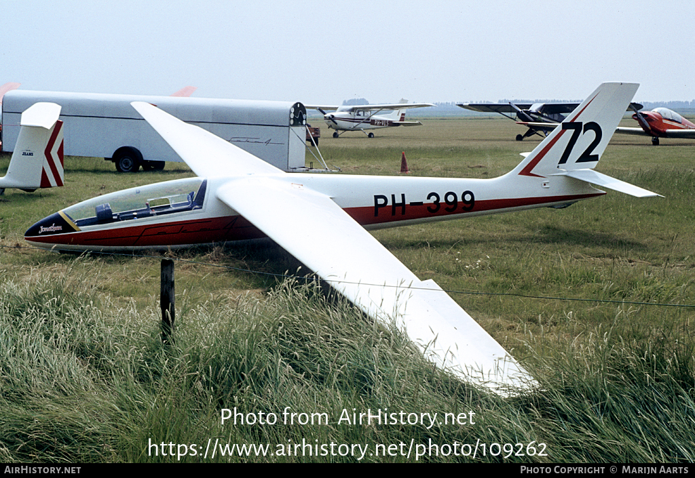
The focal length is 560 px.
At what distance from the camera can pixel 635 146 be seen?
119ft

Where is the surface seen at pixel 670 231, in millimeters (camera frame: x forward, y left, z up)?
(11305, -6508, 151)

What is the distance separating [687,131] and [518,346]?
126ft

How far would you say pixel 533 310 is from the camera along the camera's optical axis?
6.72 meters

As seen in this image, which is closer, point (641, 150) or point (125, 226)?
point (125, 226)

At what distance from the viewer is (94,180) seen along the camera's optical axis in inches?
657

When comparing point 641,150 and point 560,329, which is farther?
point 641,150

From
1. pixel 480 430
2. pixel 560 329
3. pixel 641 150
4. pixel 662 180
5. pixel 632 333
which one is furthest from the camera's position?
pixel 641 150

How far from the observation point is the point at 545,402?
3703 millimetres

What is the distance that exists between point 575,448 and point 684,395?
2.82ft

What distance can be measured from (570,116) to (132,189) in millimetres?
7864

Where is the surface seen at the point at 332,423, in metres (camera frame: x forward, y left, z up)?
(3.48, 0.09, -1.15)

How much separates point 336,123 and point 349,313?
163 feet

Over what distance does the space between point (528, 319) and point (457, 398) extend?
327cm

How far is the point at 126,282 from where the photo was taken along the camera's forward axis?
7.51m

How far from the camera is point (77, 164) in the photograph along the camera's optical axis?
2006 centimetres

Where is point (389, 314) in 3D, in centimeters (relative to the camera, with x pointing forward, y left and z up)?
(453, -34, -61)

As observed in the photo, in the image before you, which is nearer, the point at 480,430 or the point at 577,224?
the point at 480,430

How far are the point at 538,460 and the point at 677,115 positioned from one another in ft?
142

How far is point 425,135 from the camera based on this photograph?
60.2 m

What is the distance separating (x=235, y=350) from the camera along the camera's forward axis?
422cm

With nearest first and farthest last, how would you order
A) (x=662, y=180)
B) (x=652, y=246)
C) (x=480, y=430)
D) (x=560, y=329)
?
1. (x=480, y=430)
2. (x=560, y=329)
3. (x=652, y=246)
4. (x=662, y=180)

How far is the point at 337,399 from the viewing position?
3.71 m
